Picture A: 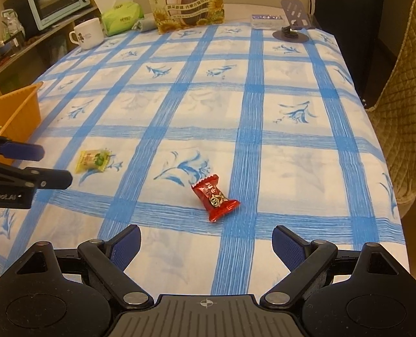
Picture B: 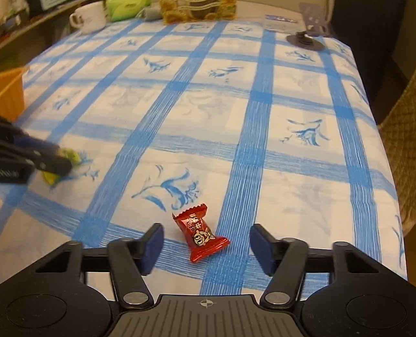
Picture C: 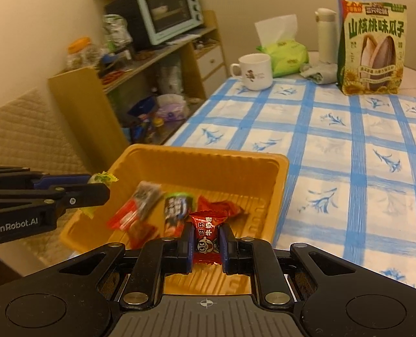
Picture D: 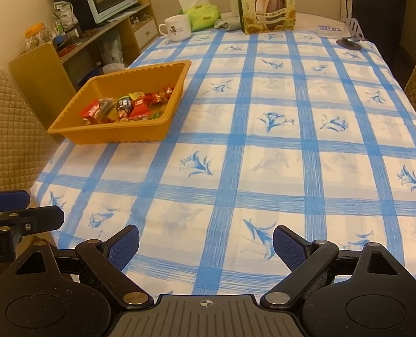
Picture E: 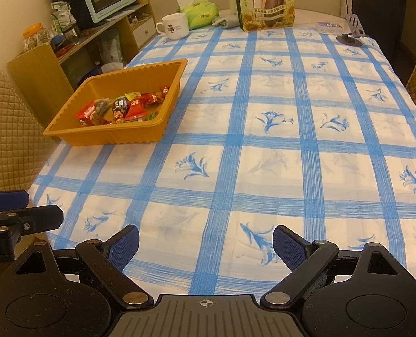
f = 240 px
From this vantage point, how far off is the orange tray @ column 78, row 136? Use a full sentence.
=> From where the picture was taken, the orange tray @ column 78, row 136 is about 408 mm away.
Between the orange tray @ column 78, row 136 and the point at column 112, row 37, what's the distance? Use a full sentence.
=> The segment joining the orange tray @ column 78, row 136 and the point at column 112, row 37 has a length of 1131 mm.
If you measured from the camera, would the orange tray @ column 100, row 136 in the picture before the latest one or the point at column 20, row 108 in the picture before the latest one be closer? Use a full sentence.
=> Between the point at column 20, row 108 in the picture before the latest one and the orange tray @ column 100, row 136 in the picture before the latest one, the nearer to the camera turns out to be the orange tray @ column 100, row 136 in the picture before the latest one.
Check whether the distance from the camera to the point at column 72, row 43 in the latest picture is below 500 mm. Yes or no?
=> no
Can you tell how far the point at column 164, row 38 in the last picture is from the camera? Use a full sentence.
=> Measured from the camera, the point at column 164, row 38 in the last picture is 776 mm away.
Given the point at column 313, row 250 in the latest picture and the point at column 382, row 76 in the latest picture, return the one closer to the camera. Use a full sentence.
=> The nearer to the camera, of the point at column 313, row 250 in the latest picture and the point at column 382, row 76 in the latest picture, is the point at column 313, row 250 in the latest picture.
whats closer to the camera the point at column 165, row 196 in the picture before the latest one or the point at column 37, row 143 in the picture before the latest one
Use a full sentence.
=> From the camera's viewpoint, the closer of the point at column 165, row 196 in the picture before the latest one and the point at column 37, row 143 in the picture before the latest one is the point at column 165, row 196 in the picture before the latest one.
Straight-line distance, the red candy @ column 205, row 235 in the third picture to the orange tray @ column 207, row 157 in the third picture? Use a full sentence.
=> The red candy @ column 205, row 235 in the third picture and the orange tray @ column 207, row 157 in the third picture are 226 mm apart.
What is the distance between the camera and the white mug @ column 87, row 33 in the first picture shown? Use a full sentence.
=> Measured from the camera, the white mug @ column 87, row 33 in the first picture shown is 563 mm away.
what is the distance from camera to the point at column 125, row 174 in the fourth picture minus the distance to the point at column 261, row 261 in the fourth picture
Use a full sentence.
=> The point at column 125, row 174 in the fourth picture is more remote from the camera than the point at column 261, row 261 in the fourth picture by 121 mm.
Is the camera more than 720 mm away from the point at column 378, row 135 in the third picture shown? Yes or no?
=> no
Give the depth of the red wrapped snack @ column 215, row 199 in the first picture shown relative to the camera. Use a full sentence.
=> The z-distance from the camera to the red wrapped snack @ column 215, row 199 in the first picture shown is 206 mm.
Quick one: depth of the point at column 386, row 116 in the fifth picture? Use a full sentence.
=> The point at column 386, row 116 in the fifth picture sits 361 mm from the camera.
